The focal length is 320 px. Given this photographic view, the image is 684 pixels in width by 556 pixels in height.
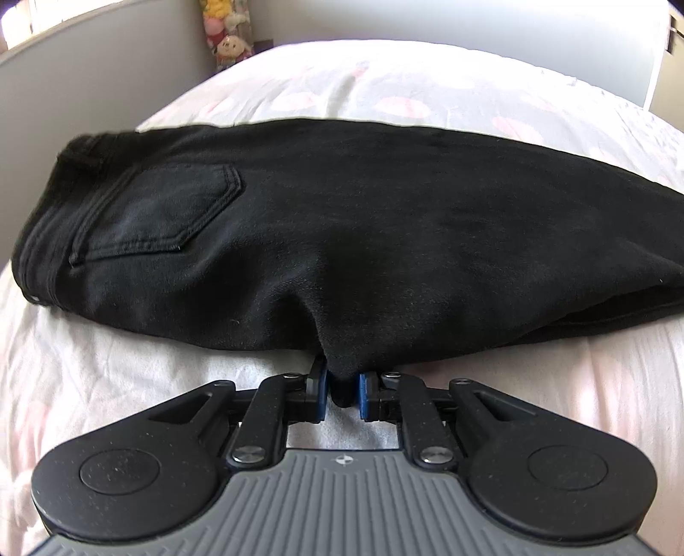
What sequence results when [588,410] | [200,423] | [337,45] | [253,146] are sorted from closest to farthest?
[200,423] → [588,410] → [253,146] → [337,45]

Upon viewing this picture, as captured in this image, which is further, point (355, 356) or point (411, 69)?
point (411, 69)

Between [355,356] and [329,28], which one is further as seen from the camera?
[329,28]

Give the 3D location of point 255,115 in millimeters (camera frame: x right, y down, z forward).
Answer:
(-122, -230, 386)

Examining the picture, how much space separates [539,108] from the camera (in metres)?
0.430

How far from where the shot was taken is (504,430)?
6.3 centimetres

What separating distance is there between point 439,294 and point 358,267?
41mm

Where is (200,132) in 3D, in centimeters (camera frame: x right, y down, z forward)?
(-13.8, -14.4, 26.1)

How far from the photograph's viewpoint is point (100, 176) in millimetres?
226

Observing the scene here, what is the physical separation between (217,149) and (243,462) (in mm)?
266

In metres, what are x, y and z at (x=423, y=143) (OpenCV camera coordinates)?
(0.074, -0.126, 0.264)

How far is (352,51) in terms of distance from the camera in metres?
0.657

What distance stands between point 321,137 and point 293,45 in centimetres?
84.8

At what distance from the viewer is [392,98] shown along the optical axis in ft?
1.345

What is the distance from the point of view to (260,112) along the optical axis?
0.389 metres

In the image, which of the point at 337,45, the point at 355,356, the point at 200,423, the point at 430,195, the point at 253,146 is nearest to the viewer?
the point at 200,423

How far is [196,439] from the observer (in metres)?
0.061

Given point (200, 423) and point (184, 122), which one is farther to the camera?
point (184, 122)

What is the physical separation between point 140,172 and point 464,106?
1.423 ft

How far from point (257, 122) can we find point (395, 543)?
314 mm

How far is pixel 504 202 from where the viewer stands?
21.6 cm

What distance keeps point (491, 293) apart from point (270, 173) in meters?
0.175

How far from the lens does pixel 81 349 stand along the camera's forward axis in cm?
17.4
